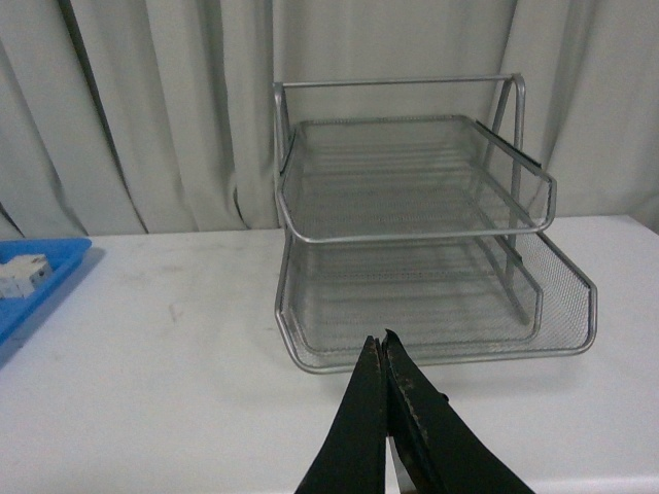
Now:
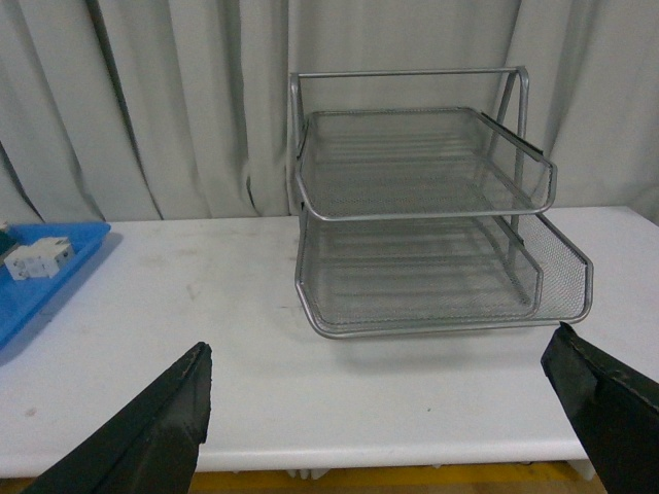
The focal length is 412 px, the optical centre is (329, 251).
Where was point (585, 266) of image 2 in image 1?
[588, 290]
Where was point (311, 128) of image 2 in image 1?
[298, 139]
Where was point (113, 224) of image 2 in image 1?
[95, 239]
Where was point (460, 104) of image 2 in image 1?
[455, 112]
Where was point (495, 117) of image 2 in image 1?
[491, 126]
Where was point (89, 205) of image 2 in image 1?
[70, 219]
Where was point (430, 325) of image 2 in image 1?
[422, 355]
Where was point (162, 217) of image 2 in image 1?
[146, 231]
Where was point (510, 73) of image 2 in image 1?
[505, 81]
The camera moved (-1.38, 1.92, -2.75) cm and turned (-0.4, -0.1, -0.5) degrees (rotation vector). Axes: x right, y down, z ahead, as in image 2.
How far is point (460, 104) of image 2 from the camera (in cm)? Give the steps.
Match in image 1: (455, 112)
Lens distortion: small
Corrected for the turn = (455, 112) rotated by (0.4, 0.1, 0.5) degrees = (457, 110)
Disparity in y = 110 - 104 = 6 px, too small to triangulate
Estimated depth ≈ 65.4 cm
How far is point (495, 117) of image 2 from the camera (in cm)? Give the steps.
Match in image 1: (491, 126)
Lens distortion: small
Corrected for the turn = (491, 126) rotated by (0.4, 0.1, 0.5) degrees = (493, 124)
Disparity in y = 124 - 117 = 7 px, too small to triangulate
Estimated depth ≈ 64.2 cm
